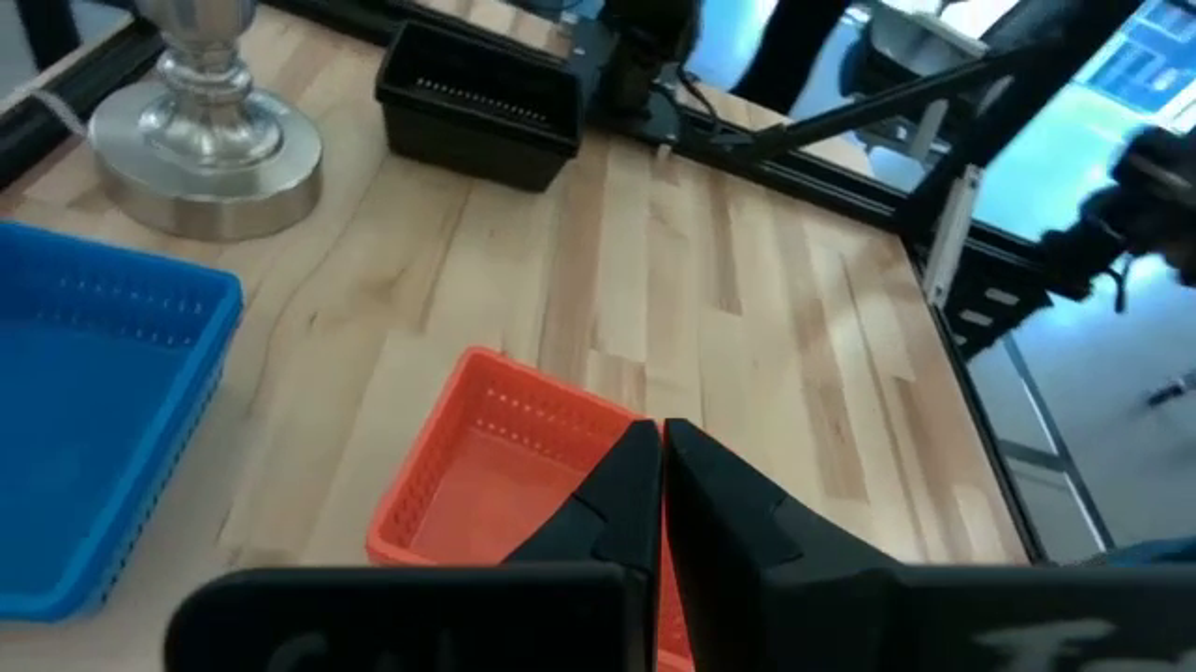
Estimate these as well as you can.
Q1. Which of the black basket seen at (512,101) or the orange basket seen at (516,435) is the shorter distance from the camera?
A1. The orange basket.

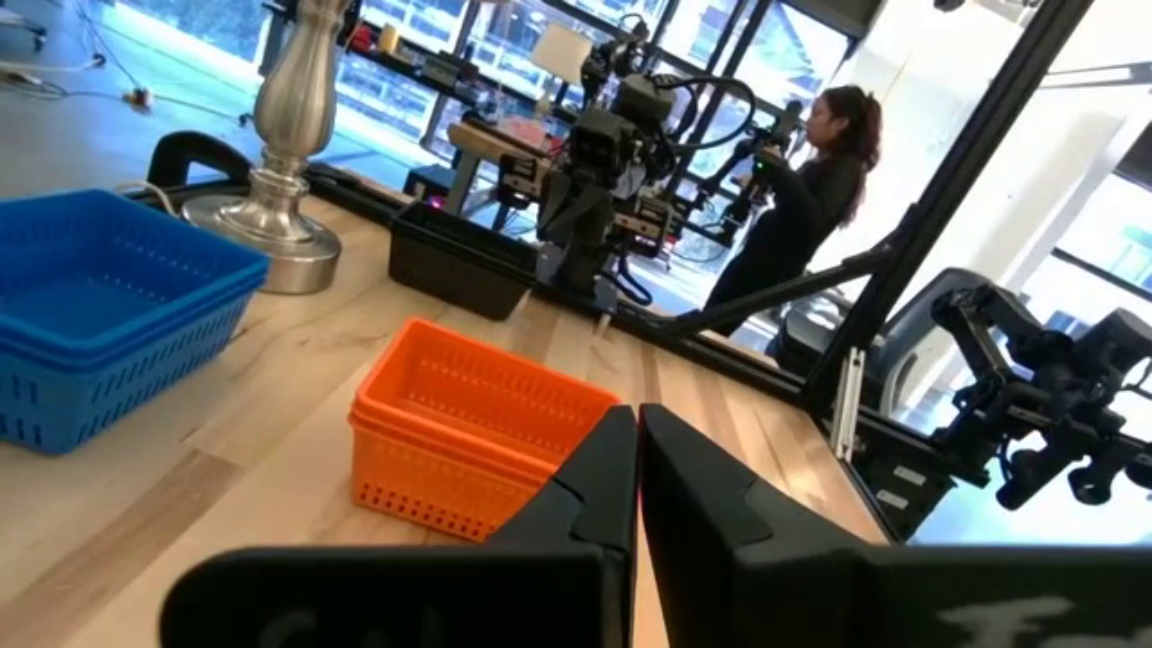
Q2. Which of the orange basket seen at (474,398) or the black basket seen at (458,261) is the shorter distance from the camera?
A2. The orange basket.

